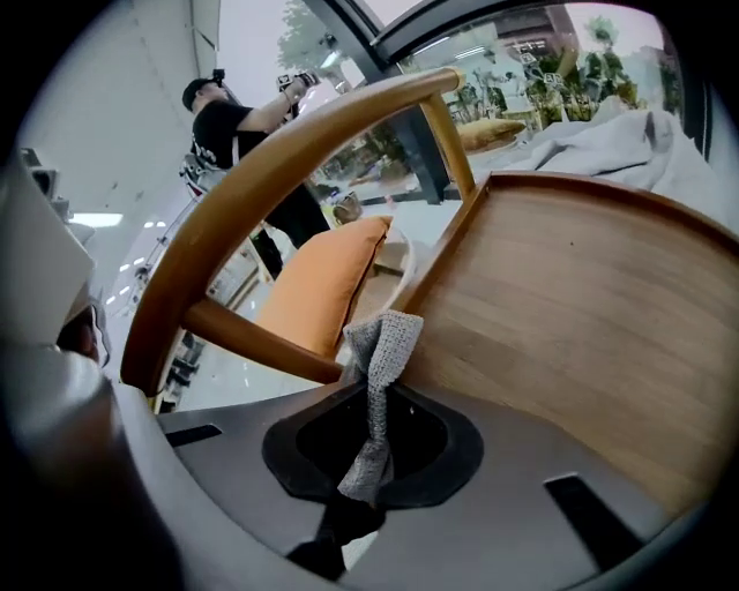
What's the distance between the curved wooden rail seen at <265, 172> and pixel <388, 447>? I need it in centimeters.

Approximately 16 cm.

Could you check if pixel <316, 354> is closer to the camera than 28 cm? Write 1 for yes and 0 for no.

1

Of the curved wooden rail seen at <265, 172> and the grey knitted cloth seen at <381, 352>, is the latter farther from the camera? Write 1 for yes and 0 for no.

1

What's the camera's distance to pixel <398, 382>? I need it in centimeters.

Approximately 9 cm.

